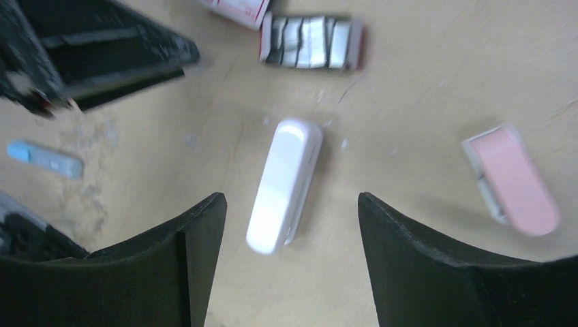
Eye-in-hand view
Along where the gripper points, the separation between its tips and the white oblong bar is 4.3 cm.
Seen from the wrist camera, the white oblong bar is offset from the fingertips by 0.5 cm left.
The TCP must translate sideways to align with the staples, by 1.6 cm right.
Depth-wise, along the approach, the staples lies in front of the fingers by 13.4 cm.
